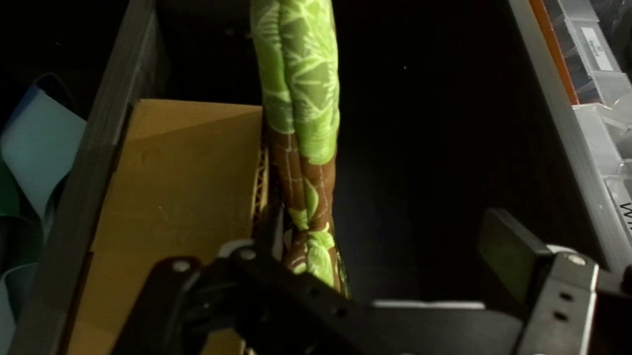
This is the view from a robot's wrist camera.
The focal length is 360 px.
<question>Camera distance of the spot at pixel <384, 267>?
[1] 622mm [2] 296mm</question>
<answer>[1]</answer>
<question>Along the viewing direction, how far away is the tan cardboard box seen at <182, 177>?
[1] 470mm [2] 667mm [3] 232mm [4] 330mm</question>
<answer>[3]</answer>
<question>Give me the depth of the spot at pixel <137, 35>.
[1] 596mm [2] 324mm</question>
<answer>[2]</answer>
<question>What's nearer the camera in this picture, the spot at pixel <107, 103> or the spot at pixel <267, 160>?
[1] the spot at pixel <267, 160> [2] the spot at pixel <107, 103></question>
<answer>[1]</answer>
